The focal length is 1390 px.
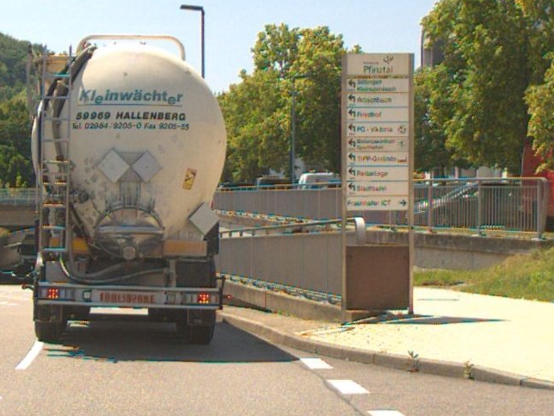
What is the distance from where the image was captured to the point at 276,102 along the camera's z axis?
67.8 m

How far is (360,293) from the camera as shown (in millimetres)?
20180

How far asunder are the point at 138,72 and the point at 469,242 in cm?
1789

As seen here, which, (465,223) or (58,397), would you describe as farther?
(465,223)

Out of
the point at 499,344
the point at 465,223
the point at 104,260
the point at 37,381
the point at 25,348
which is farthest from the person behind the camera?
the point at 465,223

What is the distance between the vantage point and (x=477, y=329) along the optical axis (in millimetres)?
17962

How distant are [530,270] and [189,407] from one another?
61.0ft

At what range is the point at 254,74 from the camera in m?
68.7

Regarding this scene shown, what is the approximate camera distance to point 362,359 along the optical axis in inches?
647

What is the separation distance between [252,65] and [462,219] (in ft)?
120

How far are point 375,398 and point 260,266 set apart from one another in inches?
780

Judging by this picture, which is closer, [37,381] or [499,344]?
[37,381]

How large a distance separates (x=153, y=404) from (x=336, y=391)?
2095mm

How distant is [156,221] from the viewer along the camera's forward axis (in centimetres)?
1689

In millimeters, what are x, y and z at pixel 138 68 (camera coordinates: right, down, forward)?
(-1720, -1644, 17138)

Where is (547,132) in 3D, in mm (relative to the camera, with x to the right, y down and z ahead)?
(6386, -1715, 33976)

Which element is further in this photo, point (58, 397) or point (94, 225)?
point (94, 225)

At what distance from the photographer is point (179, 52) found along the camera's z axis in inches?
686

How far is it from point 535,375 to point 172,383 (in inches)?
137

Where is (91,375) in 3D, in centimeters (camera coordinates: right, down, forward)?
(-190, 164, 1418)

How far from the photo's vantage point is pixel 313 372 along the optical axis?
15156mm

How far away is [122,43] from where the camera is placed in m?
17.4

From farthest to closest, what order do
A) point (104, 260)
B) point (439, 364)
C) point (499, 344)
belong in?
point (104, 260) > point (499, 344) > point (439, 364)
